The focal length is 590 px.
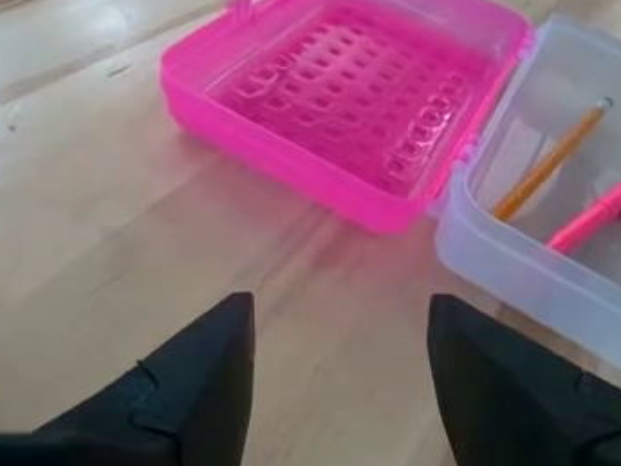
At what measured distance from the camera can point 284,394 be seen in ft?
0.635

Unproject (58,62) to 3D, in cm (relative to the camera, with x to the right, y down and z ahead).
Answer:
(-12.5, -8.4, 28.4)

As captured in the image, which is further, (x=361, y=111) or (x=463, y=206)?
(x=361, y=111)

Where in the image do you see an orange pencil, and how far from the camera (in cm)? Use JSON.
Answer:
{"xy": [555, 158], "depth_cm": 29.6}

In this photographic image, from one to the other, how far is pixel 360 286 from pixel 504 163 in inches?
4.82

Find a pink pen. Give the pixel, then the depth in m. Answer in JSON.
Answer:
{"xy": [603, 208], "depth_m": 0.272}

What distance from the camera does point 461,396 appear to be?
0.296 ft

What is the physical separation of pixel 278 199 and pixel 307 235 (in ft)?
0.073

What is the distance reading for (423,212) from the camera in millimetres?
264

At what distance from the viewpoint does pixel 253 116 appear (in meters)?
0.283

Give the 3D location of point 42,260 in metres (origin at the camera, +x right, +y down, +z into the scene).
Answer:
(-0.096, 0.010, 0.207)

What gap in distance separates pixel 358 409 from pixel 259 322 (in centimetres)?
4.6

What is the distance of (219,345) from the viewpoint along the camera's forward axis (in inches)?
3.23

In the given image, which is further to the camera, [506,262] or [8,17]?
[8,17]

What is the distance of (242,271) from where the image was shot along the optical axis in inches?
8.81

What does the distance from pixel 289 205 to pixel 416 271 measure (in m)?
0.060

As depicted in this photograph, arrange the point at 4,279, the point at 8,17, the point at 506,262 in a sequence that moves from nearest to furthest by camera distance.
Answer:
the point at 4,279 → the point at 506,262 → the point at 8,17

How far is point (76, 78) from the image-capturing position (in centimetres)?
27.9

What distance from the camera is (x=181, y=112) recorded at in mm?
247
